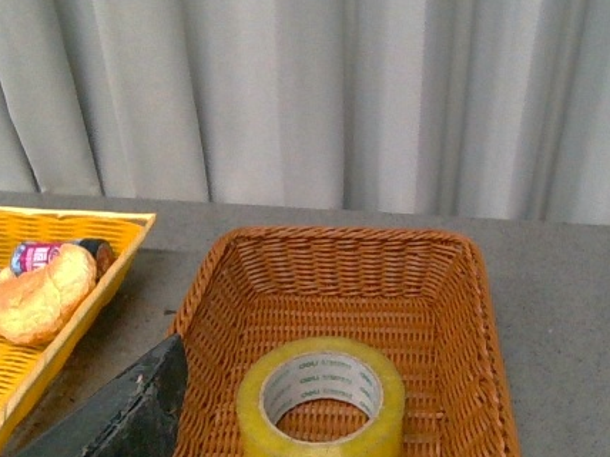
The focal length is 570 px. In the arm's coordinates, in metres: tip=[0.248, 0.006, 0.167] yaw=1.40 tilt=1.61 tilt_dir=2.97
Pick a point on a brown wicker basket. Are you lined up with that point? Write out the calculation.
Brown wicker basket: at (462, 302)
Where the gripper would land, going straight down: below the picture
Gap right in the picture ≈ 0.071 m
Gap up in the picture ≈ 0.313 m
Picture right, in the arm's axes = (cos(yaw), sin(yaw)) = (cos(1.40), sin(1.40)) = (0.170, 0.985)
Picture up, in the arm's axes = (-sin(yaw), cos(yaw)) = (-0.985, 0.170)
Move = gap right · picture right + gap up · picture up = 0.071 · (0.170, 0.985) + 0.313 · (-0.985, 0.170) = (-0.296, 0.123) m
New position = tip + move = (0.248, 0.006) + (-0.296, 0.123) = (-0.048, 0.129) m
Distance to move = √((-0.296)² + 0.123²) = 0.321 m
Lined up (within 0.02 m)? 0.321 ≥ 0.02, so no
